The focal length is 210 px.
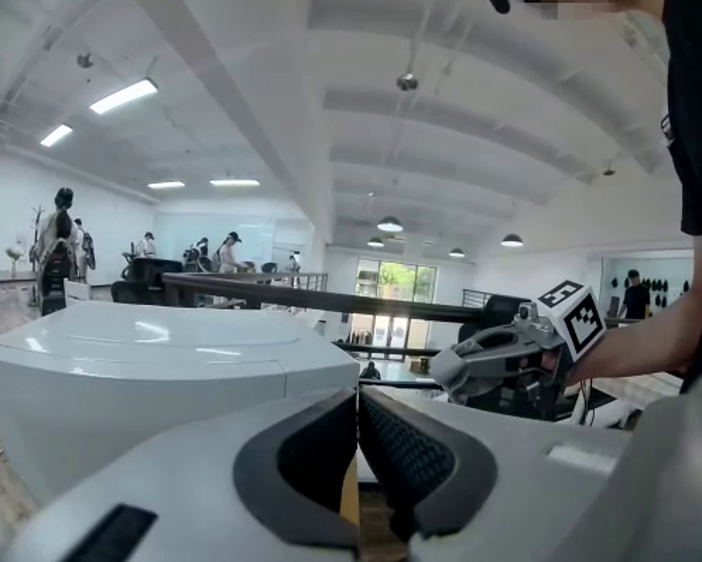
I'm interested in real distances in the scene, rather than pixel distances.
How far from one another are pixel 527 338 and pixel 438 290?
686.0cm

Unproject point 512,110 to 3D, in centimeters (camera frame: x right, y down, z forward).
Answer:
(244.6, -262.0, 224.2)

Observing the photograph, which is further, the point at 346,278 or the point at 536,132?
the point at 346,278

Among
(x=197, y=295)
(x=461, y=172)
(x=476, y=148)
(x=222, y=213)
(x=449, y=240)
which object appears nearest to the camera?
(x=197, y=295)

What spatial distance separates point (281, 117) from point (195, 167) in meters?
4.951

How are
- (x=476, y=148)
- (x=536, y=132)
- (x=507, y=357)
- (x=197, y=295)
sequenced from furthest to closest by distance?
1. (x=476, y=148)
2. (x=536, y=132)
3. (x=197, y=295)
4. (x=507, y=357)

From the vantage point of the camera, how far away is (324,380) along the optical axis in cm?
24.0

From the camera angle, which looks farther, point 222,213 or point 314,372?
point 222,213

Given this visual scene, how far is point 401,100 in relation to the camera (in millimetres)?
2641

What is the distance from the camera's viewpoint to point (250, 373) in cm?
19.9

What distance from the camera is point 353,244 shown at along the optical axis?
6.492 m

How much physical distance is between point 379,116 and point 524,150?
9.112 ft

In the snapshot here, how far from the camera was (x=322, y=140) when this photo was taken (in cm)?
346.6

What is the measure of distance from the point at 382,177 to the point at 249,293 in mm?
4748

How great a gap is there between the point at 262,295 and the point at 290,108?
201.6cm

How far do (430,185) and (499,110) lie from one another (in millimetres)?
2532

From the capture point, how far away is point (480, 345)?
0.902ft

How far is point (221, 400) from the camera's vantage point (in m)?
0.176

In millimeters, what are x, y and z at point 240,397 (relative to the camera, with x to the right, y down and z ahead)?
(-110, 116, 186)

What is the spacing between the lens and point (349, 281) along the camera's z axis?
258.37 inches

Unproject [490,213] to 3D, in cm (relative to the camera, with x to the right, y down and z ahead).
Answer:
(399.1, -192.3, 527.9)

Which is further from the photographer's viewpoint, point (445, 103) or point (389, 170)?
point (389, 170)

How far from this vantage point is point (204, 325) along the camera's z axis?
320mm
